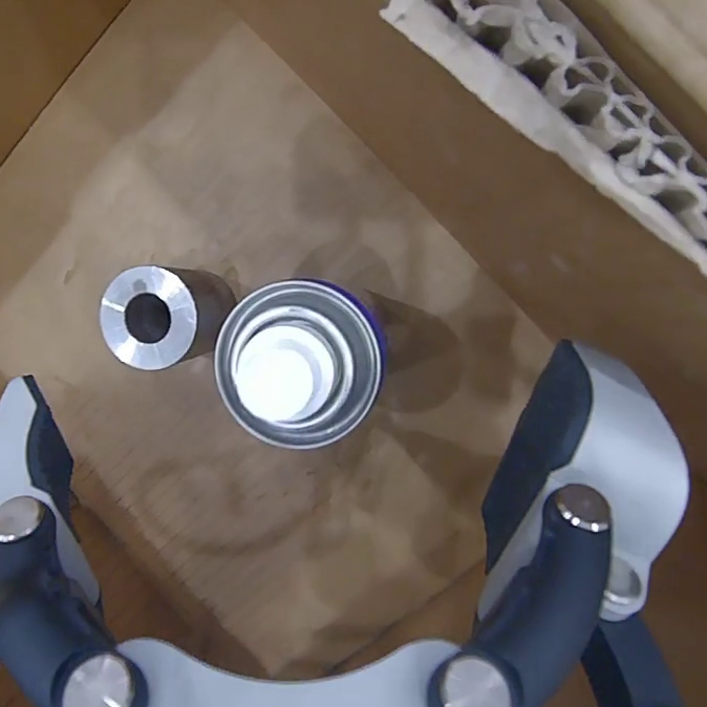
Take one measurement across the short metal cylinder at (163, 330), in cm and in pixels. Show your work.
Real span ≈ 3.7 cm
Edge pixels: (159, 368), (171, 268)
Span in pixels = √((171 - 159)² + (368 - 268)²) = 101 px
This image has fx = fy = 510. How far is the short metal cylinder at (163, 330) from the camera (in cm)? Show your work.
Depth = focal length · real span / span in pixels = 510 · 3.7 / 101 = 18.7 cm
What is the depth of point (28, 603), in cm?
7.1
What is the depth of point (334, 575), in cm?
23.2
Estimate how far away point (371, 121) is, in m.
0.167
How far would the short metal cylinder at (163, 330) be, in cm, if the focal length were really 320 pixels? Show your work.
Depth = focal length · real span / span in pixels = 320 · 3.7 / 101 = 11.7 cm
